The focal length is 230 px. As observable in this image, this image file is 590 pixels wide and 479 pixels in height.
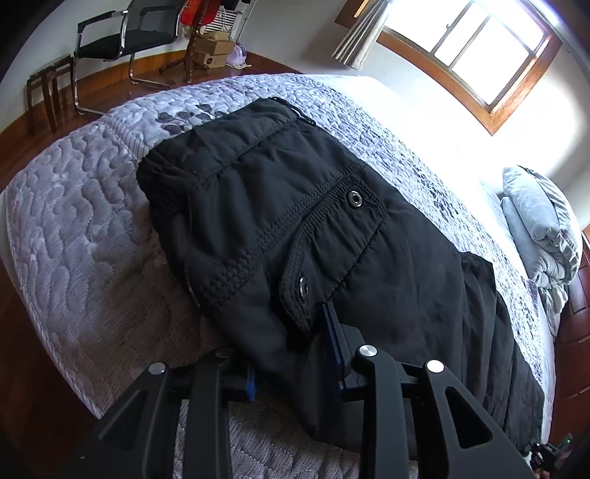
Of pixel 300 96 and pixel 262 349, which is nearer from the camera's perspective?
pixel 262 349

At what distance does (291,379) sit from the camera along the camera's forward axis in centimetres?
9.4

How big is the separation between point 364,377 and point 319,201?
0.092m

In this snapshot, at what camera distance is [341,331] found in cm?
9.0

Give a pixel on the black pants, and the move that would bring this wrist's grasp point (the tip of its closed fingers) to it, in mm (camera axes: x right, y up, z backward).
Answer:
[332, 235], offset (21, 43, 8)

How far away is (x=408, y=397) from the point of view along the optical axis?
0.210 feet

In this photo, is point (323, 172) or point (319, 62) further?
point (319, 62)

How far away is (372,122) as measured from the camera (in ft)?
1.727

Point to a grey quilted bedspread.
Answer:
(74, 228)

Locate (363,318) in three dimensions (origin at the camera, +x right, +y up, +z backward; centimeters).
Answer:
(3.8, -3.7, -11.9)

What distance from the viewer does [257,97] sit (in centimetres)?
31.7

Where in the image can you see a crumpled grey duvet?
(542, 228)

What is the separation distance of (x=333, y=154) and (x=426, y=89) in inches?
81.53

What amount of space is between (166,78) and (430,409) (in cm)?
206.1

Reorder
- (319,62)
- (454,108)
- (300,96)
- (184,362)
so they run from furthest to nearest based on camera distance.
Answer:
(319,62) > (454,108) > (300,96) > (184,362)

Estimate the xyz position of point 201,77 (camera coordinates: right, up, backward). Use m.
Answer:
(-0.761, 1.424, -1.332)

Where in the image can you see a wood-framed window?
(475, 48)

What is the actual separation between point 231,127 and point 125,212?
0.100m

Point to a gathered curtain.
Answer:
(363,33)

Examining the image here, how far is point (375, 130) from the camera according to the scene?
47.8 centimetres

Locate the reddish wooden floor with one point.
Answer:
(155, 77)

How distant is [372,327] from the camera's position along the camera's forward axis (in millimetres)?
120

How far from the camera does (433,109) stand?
140.1cm
